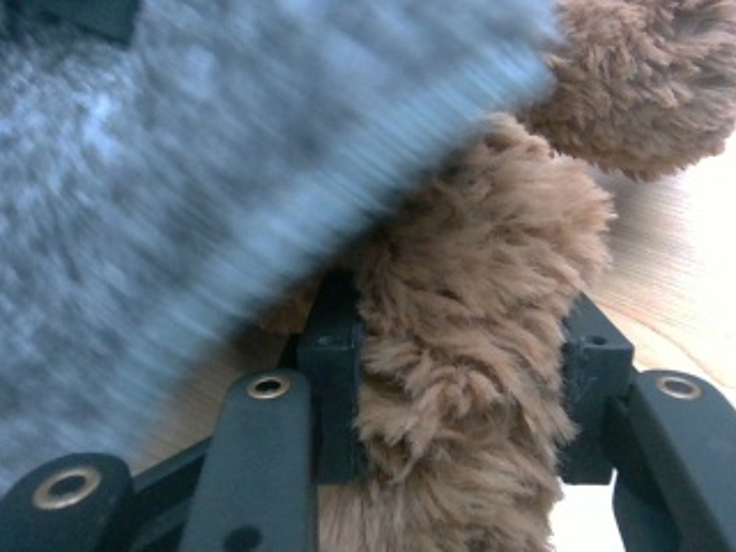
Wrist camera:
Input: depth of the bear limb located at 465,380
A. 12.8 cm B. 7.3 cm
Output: B
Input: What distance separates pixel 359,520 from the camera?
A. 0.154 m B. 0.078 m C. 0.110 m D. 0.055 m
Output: B
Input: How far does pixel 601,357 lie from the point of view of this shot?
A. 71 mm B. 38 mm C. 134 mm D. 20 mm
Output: A
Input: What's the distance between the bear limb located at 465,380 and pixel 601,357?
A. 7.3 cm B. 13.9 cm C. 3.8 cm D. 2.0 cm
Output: D
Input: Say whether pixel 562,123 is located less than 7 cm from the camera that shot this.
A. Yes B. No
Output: B
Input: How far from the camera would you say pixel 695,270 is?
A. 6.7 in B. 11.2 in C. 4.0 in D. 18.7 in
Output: A
